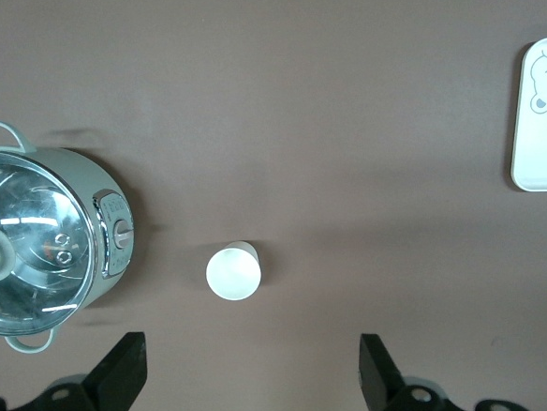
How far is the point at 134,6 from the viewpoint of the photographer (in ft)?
1.770

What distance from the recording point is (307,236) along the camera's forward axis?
584mm

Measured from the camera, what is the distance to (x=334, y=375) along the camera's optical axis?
2.026ft

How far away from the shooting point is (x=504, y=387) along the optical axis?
613mm

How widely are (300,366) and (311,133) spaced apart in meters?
0.391

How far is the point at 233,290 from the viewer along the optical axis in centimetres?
50.9

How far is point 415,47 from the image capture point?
0.538 m

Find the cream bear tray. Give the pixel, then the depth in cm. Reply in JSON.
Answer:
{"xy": [546, 146], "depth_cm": 55.1}

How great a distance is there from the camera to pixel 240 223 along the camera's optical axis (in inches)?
22.99

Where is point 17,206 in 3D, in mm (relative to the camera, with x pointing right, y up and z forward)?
(-374, -2, 527)

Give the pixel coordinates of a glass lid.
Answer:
(38, 251)

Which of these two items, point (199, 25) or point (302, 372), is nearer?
point (199, 25)

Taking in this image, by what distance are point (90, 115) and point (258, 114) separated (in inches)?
10.28

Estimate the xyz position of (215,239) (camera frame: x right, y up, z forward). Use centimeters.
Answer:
(-9.3, -5.6, 58.9)

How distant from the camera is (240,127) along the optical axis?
561 millimetres

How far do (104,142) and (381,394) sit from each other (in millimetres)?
566

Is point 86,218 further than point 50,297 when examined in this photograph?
No

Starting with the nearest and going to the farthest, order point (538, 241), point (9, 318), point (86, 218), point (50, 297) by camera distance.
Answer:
point (86, 218)
point (9, 318)
point (50, 297)
point (538, 241)

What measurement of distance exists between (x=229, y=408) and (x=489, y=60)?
707 millimetres
